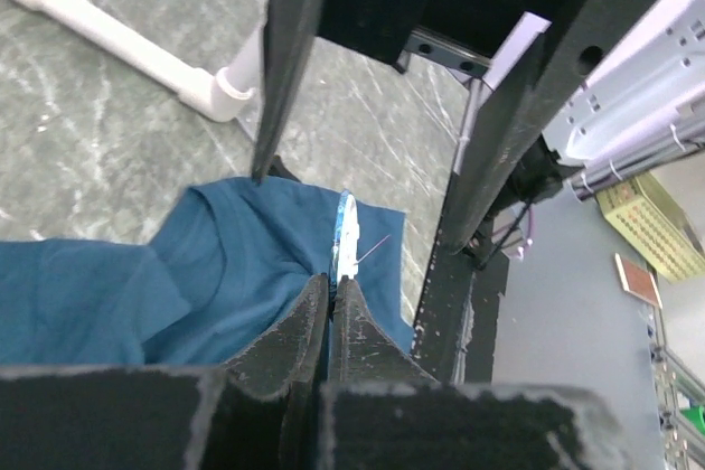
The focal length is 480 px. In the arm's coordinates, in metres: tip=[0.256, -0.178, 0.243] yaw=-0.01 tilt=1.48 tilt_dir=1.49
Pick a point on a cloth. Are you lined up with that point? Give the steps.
Cloth: pixel (53, 301)
Where the gripper would land if lowered straight down: (139, 413)
Gap right in the picture ≈ -0.069 m
Gap up in the picture ≈ 0.053 m
Picture right, in the arm's axes = (cos(yaw), sin(yaw)) = (cos(-0.01), sin(-0.01)) = (1.000, -0.010)
Picture up, in the arm's axes = (-sin(yaw), cos(yaw)) = (0.010, 1.000)
Move = gap right × picture right + gap up × picture up = -0.069 × (1.000, -0.010) + 0.053 × (0.010, 1.000) = (-0.068, 0.054) m
Target = tip + move = (0.256, -0.178) + (-0.068, 0.054) = (0.188, -0.124) m
Length of the move = √((-0.068)² + 0.054²) = 0.087 m
Lined up (within 0.02 m)? 0.087 ≥ 0.02, so no
